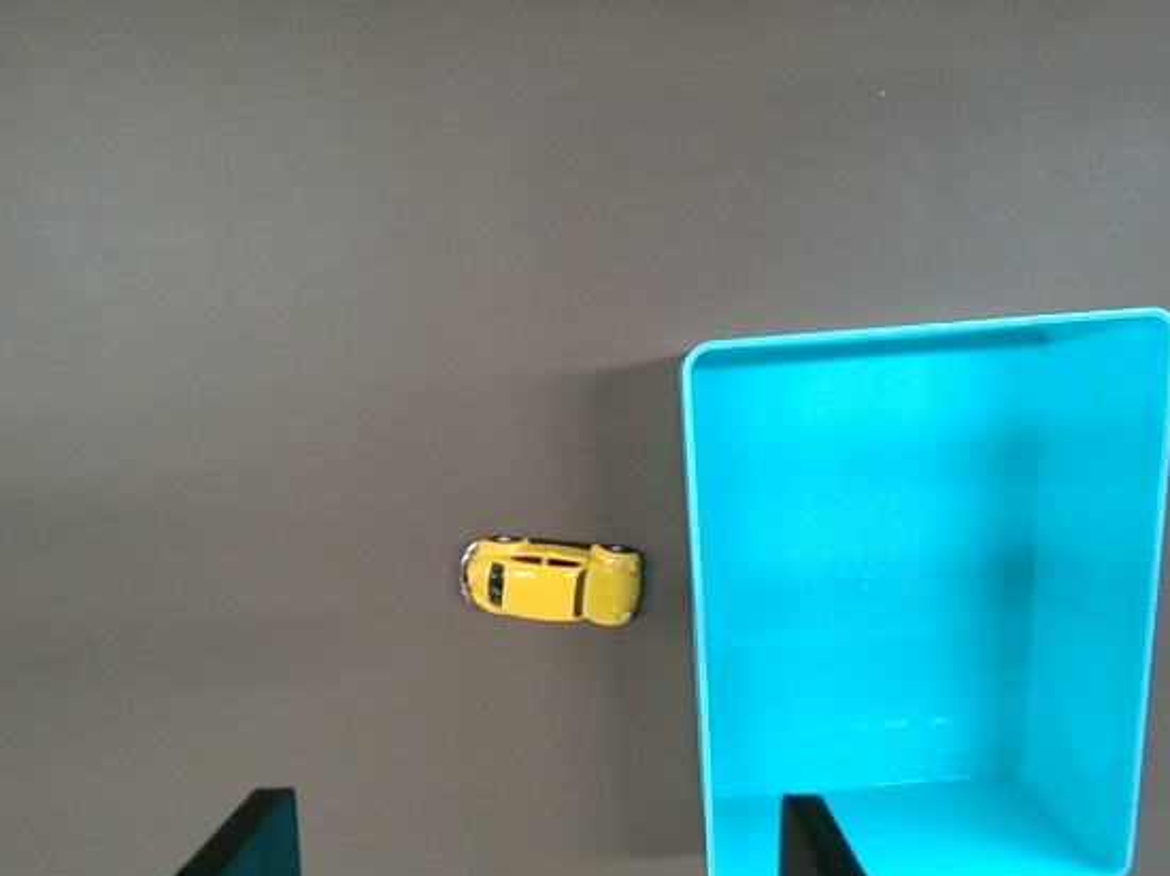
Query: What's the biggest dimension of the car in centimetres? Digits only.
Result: 10.8
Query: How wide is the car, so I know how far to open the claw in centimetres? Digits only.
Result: 4.8
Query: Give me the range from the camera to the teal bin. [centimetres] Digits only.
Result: 51.2
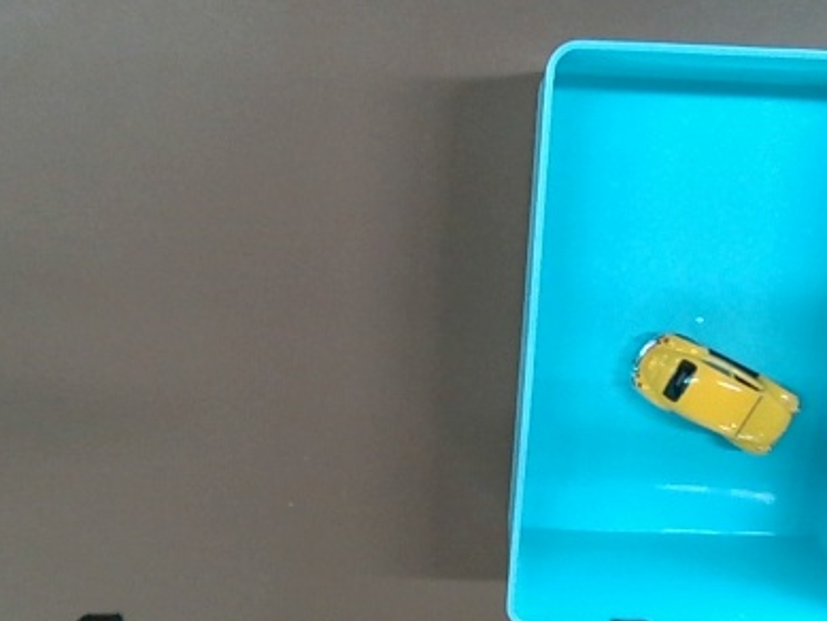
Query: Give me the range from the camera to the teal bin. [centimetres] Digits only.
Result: 50.5
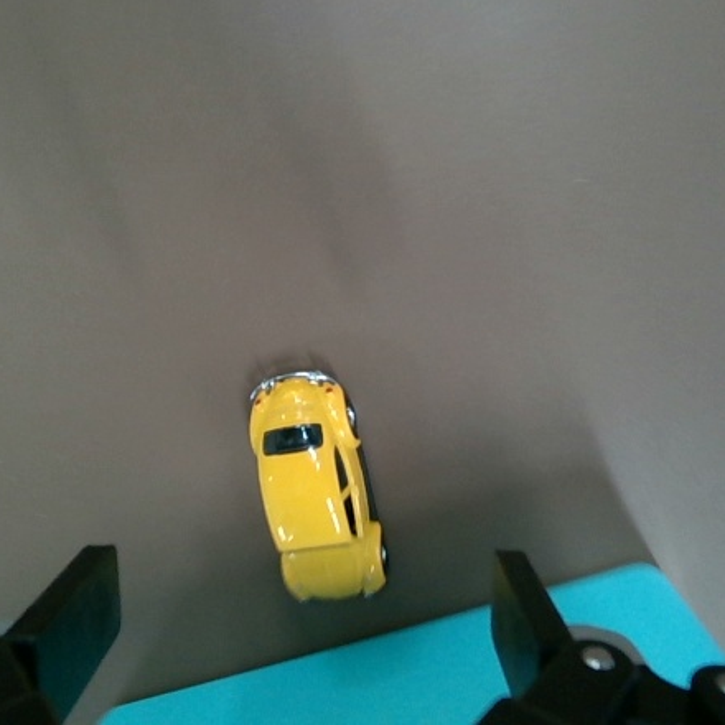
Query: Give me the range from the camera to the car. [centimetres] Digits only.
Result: 26.6
